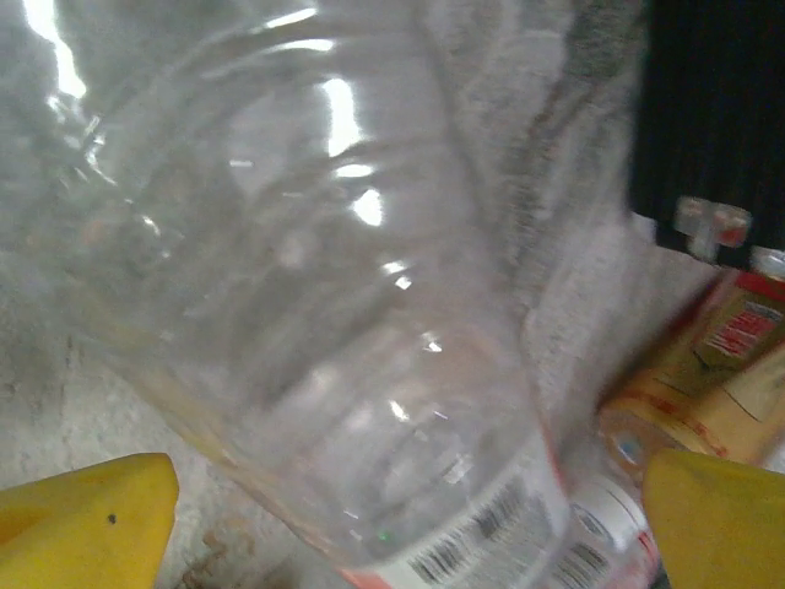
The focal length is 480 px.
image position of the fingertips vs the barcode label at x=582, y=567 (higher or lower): higher
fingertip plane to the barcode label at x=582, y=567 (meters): 0.079
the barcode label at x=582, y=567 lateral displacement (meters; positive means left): -0.084
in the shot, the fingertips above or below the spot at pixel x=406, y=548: above
